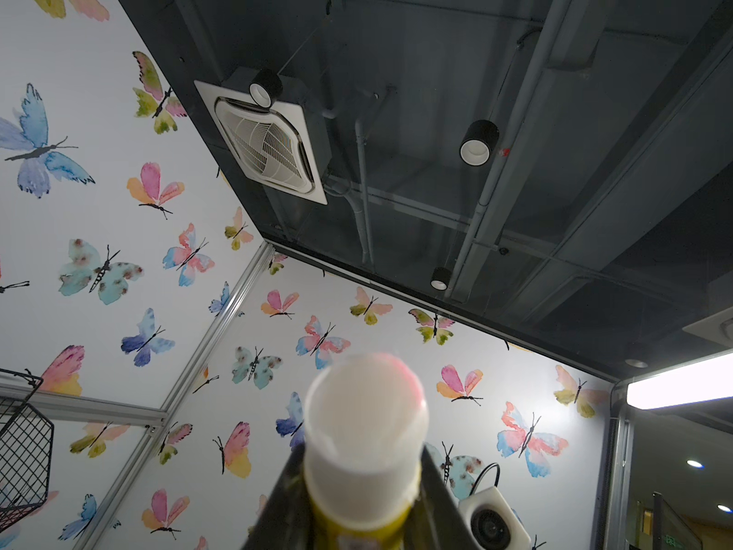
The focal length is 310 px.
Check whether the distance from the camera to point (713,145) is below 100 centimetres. no
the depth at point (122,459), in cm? 72.0 centimetres
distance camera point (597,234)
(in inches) 91.4 inches
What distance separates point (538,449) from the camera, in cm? 71.8 centimetres
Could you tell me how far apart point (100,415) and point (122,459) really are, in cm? 17.6 centimetres
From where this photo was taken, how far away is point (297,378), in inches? 32.1 inches
